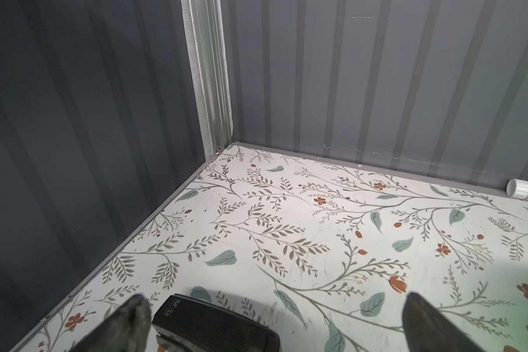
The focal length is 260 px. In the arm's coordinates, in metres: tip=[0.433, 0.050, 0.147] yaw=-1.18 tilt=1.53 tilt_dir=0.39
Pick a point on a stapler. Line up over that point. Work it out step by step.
Stapler: pixel (215, 340)
Where the gripper would land: below the picture
Offset right in the picture ≈ -0.037 m
Offset up in the picture ≈ 0.037 m
Picture right, in the arm's axes = (cos(yaw), sin(yaw)) = (cos(-1.18), sin(-1.18)) = (0.381, -0.925)
Picture up, in the arm's axes = (-sin(yaw), cos(yaw)) = (0.925, 0.381)
Move = offset right * picture right + offset up * picture up = -0.037 * (0.381, -0.925) + 0.037 * (0.925, 0.381) = (0.020, 0.048) m
Target = tip + move = (0.433, 0.050) + (0.020, 0.048) = (0.453, 0.098) m
Distance to move = sqrt(0.020^2 + 0.048^2) = 0.052 m
Lined up before the move (within 0.02 m)? 0.052 >= 0.02, so no
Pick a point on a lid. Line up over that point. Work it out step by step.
Lid: pixel (518, 188)
Where the gripper would land: below the picture
Offset right in the picture ≈ 0.333 m
Offset up in the picture ≈ 0.228 m
Picture right, in the arm's axes = (cos(yaw), sin(yaw)) = (cos(-1.18), sin(-1.18)) = (0.381, -0.925)
Picture up, in the arm's axes = (-sin(yaw), cos(yaw)) = (0.925, 0.381)
Move = offset right * picture right + offset up * picture up = 0.333 * (0.381, -0.925) + 0.228 * (0.925, 0.381) = (0.338, -0.221) m
Target = tip + move = (0.433, 0.050) + (0.338, -0.221) = (0.771, -0.171) m
Distance to move = sqrt(0.338^2 + (-0.221)^2) = 0.404 m
Lined up before the move (within 0.02 m)? 0.404 >= 0.02, so no
